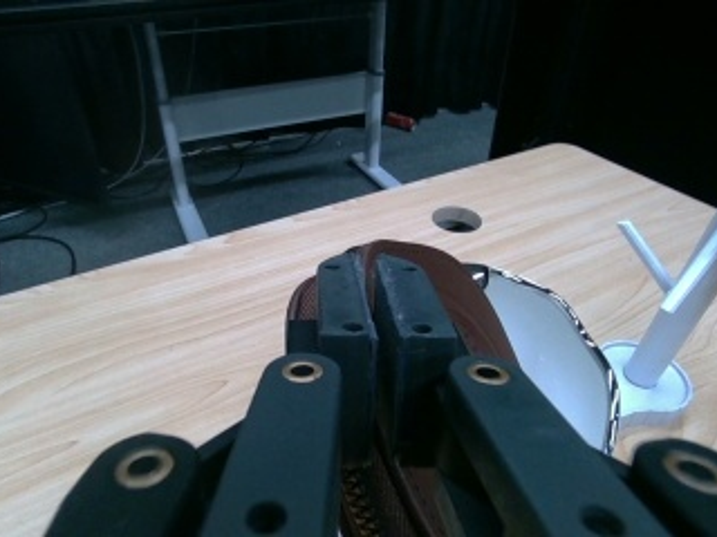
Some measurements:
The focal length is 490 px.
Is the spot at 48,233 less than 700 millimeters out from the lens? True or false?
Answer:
False.
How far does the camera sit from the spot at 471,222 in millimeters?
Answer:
It's 505 millimeters away.
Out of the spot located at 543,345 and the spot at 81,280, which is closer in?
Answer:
The spot located at 543,345 sits closer.
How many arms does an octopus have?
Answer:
An octopus has eight arms.
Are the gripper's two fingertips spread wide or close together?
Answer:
Close together
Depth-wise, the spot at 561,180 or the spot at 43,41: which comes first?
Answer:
Looks like the spot at 561,180.
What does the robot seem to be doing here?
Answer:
The gripper seems to be reaching for or handling a brown item on the table.
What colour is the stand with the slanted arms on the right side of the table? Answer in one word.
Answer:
White
